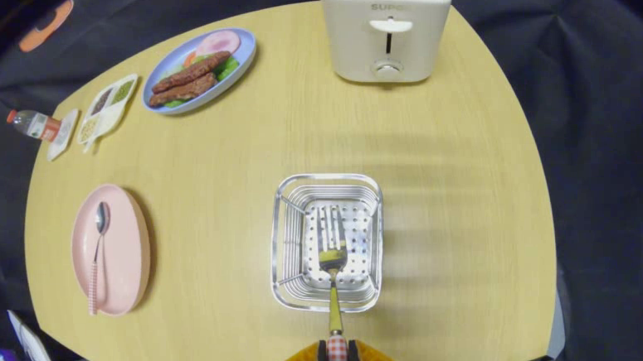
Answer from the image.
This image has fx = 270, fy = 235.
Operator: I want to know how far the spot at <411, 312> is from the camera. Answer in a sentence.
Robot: The camera is separated from the spot at <411, 312> by 223 millimetres.
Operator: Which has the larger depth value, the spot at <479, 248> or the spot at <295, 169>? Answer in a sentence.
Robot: Between the spot at <479, 248> and the spot at <295, 169>, the greater distance from the camera belongs to the spot at <295, 169>.
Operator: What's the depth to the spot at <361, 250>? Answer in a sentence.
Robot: In camera coordinates, the spot at <361, 250> has a depth of 256 millimetres.
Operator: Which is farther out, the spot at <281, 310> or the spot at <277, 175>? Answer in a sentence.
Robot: Between the spot at <277, 175> and the spot at <281, 310>, the one that lies farther from the camera is the spot at <277, 175>.
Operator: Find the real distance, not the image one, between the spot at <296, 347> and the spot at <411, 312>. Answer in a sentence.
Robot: The Euclidean distance from the spot at <296, 347> to the spot at <411, 312> measures 132 millimetres.
